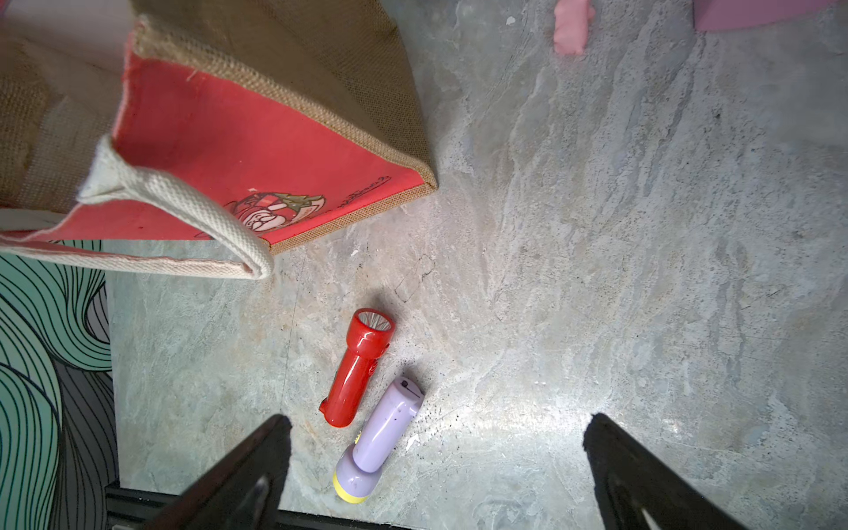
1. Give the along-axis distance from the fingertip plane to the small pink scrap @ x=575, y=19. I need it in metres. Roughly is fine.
0.24 metres.
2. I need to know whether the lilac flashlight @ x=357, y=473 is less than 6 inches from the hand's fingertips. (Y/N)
N.
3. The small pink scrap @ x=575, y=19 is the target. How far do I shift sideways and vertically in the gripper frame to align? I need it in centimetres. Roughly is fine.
12 centimetres right, then 15 centimetres up.
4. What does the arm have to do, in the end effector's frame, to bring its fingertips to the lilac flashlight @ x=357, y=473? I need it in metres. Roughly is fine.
0.07 metres left, then 0.22 metres down, then 0.11 metres forward.
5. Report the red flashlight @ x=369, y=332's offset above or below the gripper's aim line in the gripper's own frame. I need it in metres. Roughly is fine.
0.10 metres down.
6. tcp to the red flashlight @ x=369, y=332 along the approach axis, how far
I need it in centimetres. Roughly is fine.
17 centimetres.
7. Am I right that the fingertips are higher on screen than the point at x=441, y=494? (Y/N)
Y.
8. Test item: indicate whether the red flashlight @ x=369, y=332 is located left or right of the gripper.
Left.
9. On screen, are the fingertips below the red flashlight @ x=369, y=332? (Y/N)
Y.
